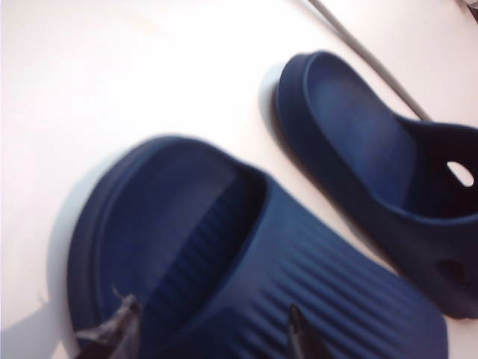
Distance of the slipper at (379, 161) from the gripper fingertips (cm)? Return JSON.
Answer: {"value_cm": 20.0}
